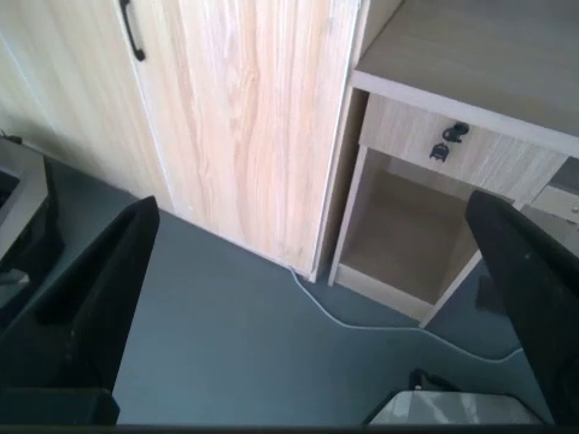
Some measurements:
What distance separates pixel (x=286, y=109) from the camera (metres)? 0.713 metres
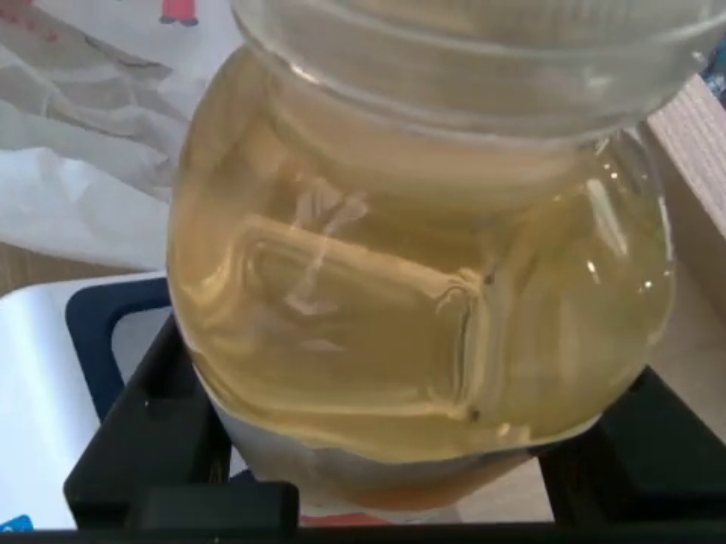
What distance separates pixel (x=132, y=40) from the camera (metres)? 0.303 metres
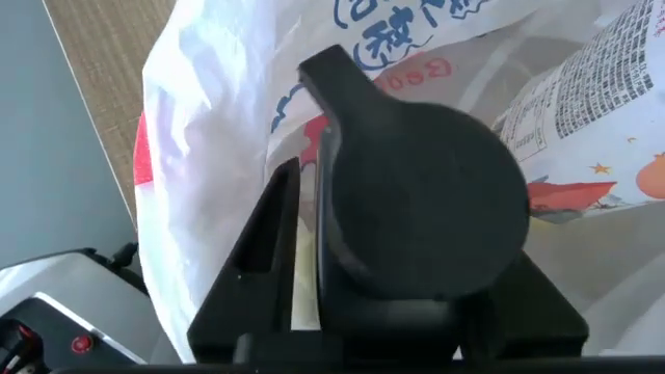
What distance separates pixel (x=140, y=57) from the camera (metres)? 0.207 metres
